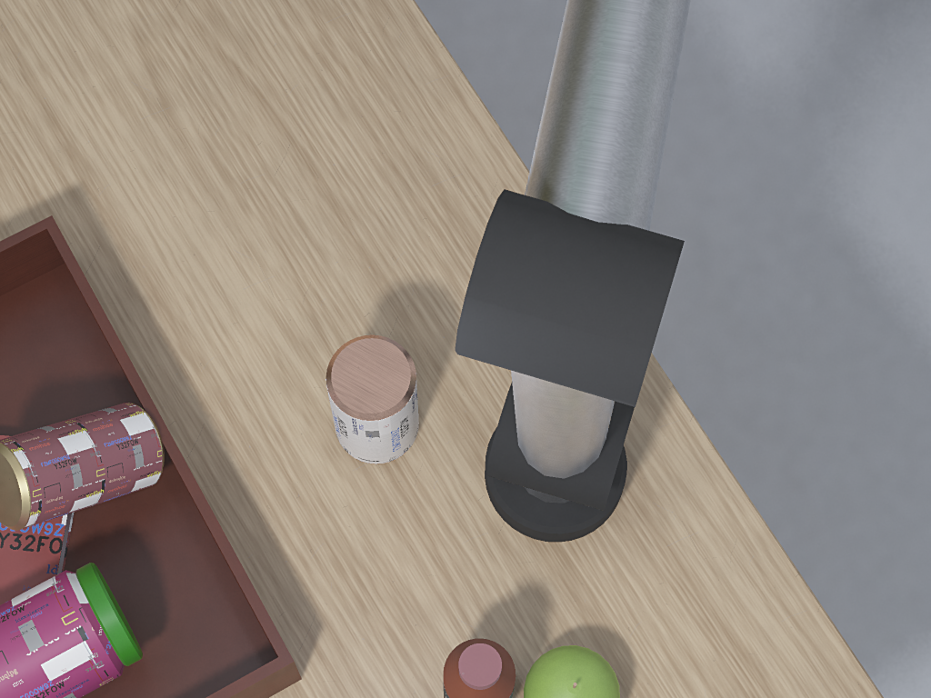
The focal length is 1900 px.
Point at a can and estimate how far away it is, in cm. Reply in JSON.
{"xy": [77, 464], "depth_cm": 136.6}
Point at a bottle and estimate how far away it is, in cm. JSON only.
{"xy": [479, 671], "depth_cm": 131.2}
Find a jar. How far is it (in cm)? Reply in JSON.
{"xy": [64, 638], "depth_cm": 133.4}
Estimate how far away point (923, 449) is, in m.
2.22
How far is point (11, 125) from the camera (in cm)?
158.6
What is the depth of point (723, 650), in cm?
144.3
